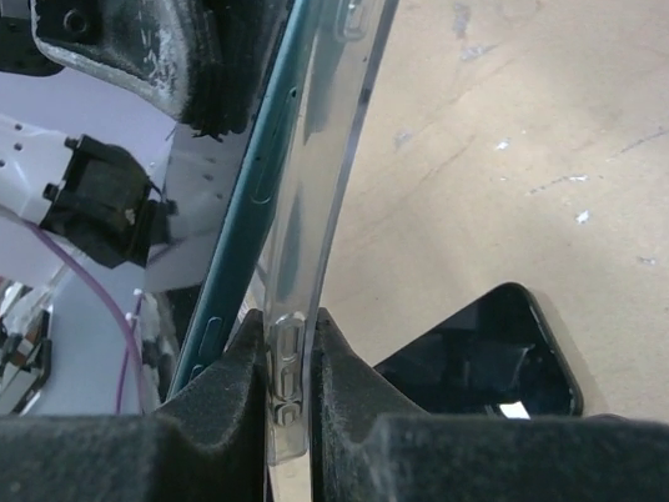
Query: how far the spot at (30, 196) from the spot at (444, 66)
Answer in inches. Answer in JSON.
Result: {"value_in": 12}
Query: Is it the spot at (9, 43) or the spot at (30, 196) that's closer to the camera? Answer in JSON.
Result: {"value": "spot at (9, 43)"}
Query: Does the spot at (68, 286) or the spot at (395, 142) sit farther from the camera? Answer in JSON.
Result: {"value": "spot at (68, 286)"}
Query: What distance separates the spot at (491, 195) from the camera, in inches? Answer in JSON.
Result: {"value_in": 12}
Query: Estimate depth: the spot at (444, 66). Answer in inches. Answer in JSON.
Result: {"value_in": 15}
